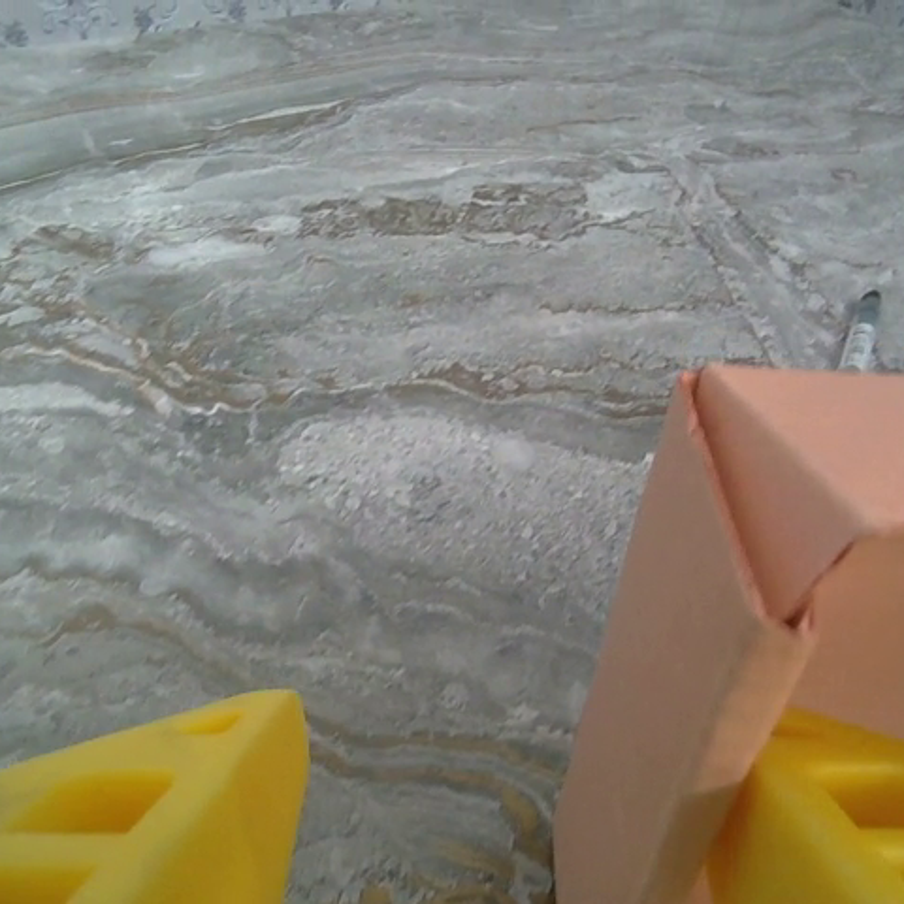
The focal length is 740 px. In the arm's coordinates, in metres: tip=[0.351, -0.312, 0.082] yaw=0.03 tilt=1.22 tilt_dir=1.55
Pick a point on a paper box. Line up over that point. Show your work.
Paper box: at (884, 522)
Spot straight below the gripper: (455, 873)
Offset right in the picture ~ 0.025 m
Offset up in the picture ~ -0.004 m
Picture right, in the arm's axes = (cos(yaw), sin(yaw)) = (cos(0.03), sin(0.03)) = (1.000, 0.030)
Picture up, in the arm's axes = (-sin(yaw), cos(yaw)) = (-0.030, 1.000)
Move = offset right * picture right + offset up * picture up = 0.025 * (1.000, 0.030) + (-0.004) * (-0.030, 1.000) = (0.025, -0.003) m
New position = tip + move = (0.351, -0.312) + (0.025, -0.003) = (0.376, -0.315) m
Length of the move = sqrt(0.025**2 + (-0.003)**2) = 0.025 m
Lined up before the move (within 0.02 m)? 0.025 >= 0.02, so no
